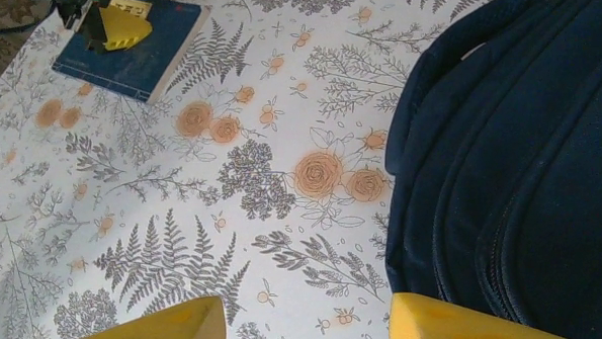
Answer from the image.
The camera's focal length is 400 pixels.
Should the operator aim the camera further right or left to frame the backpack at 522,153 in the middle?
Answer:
right
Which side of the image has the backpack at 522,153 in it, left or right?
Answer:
right
